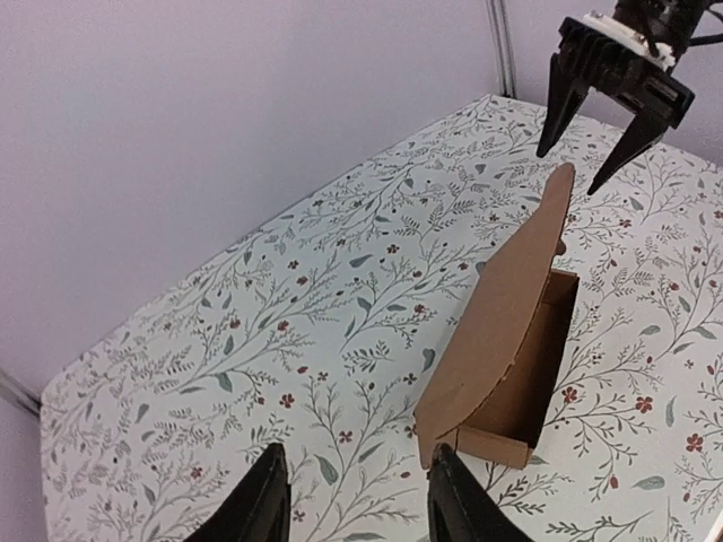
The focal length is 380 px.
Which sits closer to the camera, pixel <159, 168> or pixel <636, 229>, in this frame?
Pixel <636, 229>, it seems.
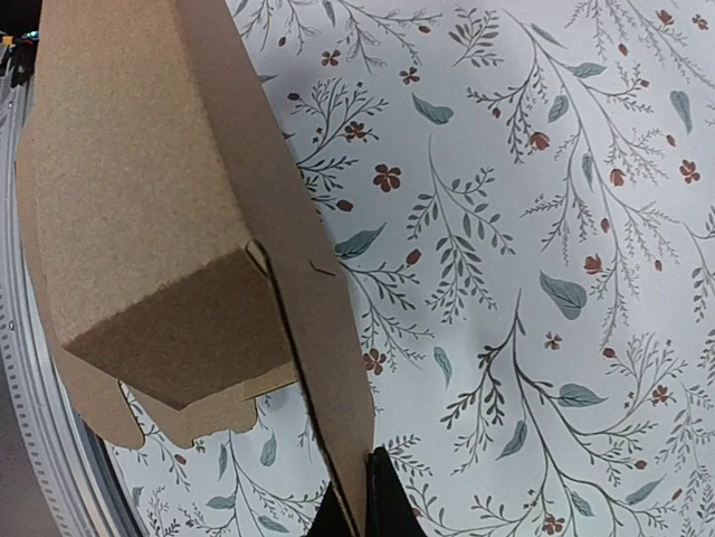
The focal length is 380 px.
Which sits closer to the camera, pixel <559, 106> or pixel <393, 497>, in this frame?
Pixel <393, 497>, it seems.
